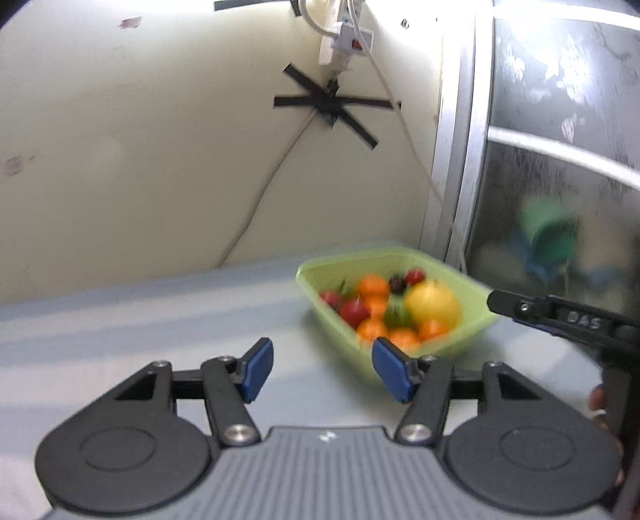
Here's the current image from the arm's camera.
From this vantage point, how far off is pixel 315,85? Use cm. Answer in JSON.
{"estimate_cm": 39.1}
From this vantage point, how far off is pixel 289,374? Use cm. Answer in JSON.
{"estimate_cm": 25.0}
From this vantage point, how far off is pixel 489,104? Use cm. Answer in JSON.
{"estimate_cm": 45.1}
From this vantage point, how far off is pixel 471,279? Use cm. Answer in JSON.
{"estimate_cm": 59.9}
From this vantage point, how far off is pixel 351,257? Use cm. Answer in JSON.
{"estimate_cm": 36.1}
